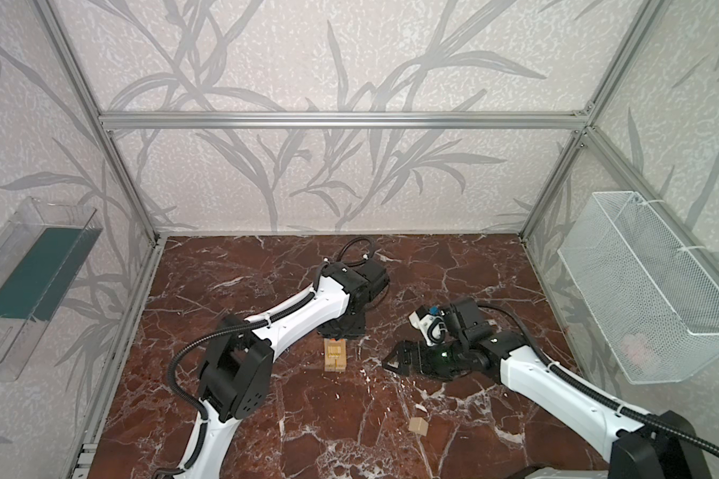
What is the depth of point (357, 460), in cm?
82.0
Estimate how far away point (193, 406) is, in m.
0.55
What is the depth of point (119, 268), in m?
1.11
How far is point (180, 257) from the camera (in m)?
1.19
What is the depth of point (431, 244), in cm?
122.7
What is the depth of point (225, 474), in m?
0.80
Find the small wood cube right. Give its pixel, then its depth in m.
(418, 424), 0.850 m
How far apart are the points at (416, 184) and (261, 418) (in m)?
0.77
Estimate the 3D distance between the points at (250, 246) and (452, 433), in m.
0.76
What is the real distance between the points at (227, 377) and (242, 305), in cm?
53.5
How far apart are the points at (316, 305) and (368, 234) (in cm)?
67.6
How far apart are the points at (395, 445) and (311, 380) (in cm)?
23.5
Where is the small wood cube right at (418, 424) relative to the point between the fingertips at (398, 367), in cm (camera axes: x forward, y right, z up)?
0.7, 4.4, -12.7
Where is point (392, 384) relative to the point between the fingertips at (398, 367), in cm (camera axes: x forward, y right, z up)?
8.4, 0.1, -6.1
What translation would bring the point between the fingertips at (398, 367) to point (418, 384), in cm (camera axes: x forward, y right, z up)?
8.4, 6.2, -6.3
